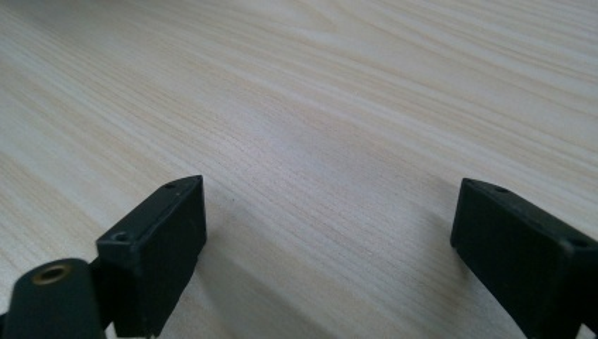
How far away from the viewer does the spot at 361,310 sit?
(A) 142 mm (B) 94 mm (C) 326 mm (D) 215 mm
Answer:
B
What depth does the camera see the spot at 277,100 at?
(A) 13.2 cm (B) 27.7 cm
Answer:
A
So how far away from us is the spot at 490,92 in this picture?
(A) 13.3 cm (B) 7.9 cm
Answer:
A
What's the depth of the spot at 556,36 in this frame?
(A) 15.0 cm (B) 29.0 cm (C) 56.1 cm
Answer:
A
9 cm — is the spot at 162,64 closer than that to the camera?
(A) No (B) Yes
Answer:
A
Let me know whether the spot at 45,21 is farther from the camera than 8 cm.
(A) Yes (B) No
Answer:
A
